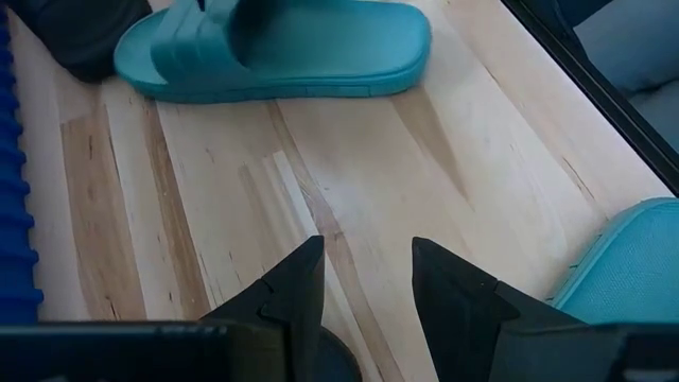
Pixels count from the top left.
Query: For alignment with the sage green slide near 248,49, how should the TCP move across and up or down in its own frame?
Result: The gripper should go 8.6 centimetres to the left and 7.1 centimetres up.
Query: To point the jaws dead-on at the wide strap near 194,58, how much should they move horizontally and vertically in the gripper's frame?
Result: In the gripper's frame, pointing the fingers straight at the wide strap near 194,58 calls for a shift of 12.2 centimetres to the left and 6.3 centimetres up.
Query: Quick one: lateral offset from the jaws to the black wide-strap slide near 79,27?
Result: About 24.7 centimetres to the left, I think.
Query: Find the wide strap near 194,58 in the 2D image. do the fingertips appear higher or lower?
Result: The fingertips are lower in the 2D image.
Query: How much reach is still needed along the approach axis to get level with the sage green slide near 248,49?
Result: It's 20.1 centimetres.
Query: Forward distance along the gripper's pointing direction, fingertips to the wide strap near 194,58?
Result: That'd be 18.1 centimetres.
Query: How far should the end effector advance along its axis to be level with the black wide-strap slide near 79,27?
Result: It's 24.0 centimetres.
